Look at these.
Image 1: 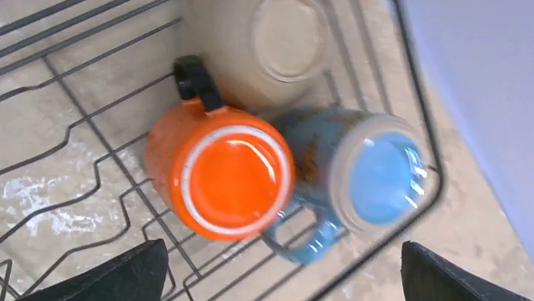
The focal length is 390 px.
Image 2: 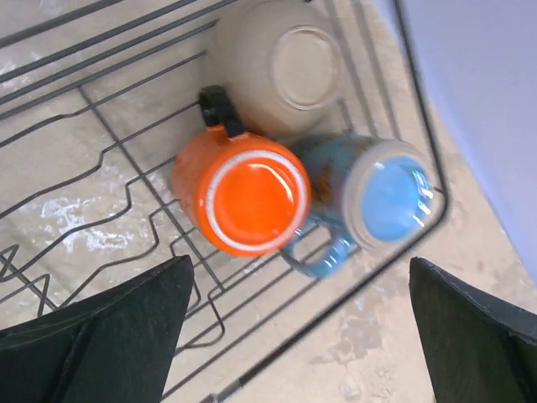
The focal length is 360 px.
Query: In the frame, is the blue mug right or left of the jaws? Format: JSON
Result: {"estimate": "right"}
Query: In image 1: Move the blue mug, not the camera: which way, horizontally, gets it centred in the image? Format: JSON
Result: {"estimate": "left"}
